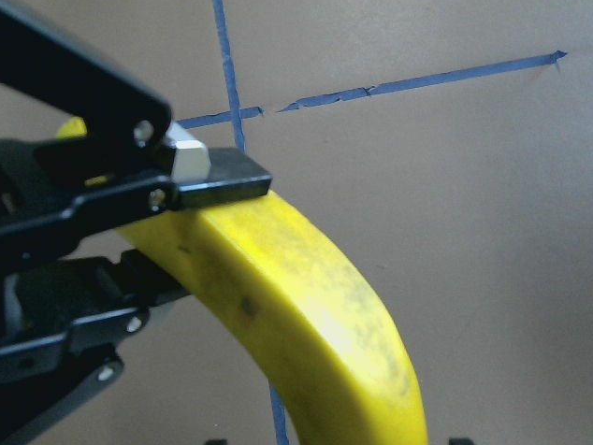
Input: What's the z-distance of the spot at pixel (526, 391) from the camera?
Output: Close to 349 mm.
Input: Which is farther from the spot the photo was taken from, the spot at pixel (567, 214) or the spot at pixel (76, 388)?
Output: Probably the spot at pixel (567, 214).
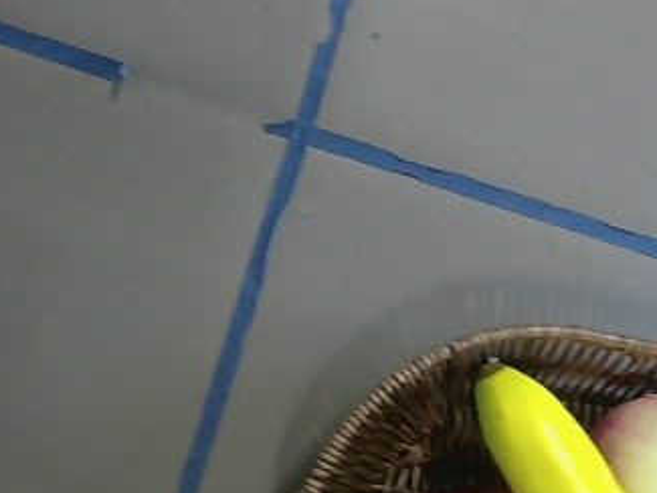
Input: What's the z-distance of the spot at pixel (611, 259) from the camera?
Output: Close to 477 mm.
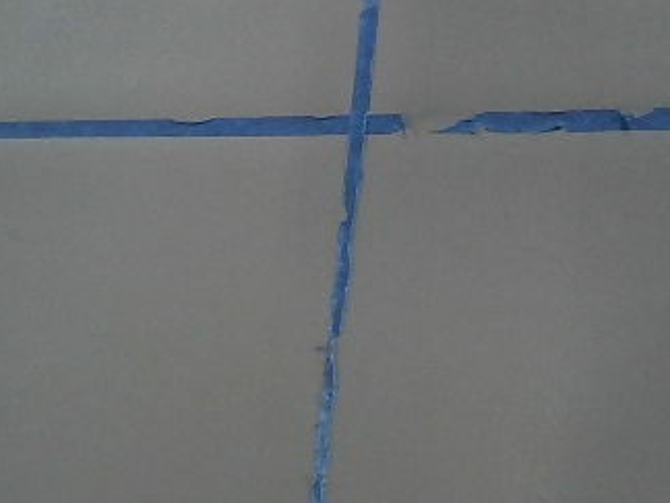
Input: What's the z-distance of the spot at pixel (137, 288) from the camera?
Output: Close to 513 mm.
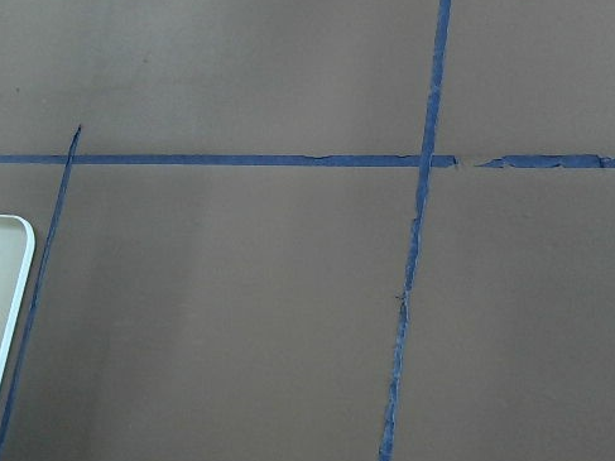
Input: What's the z-distance of the spot at pixel (284, 11) from the camera?
Output: Close to 562 mm.
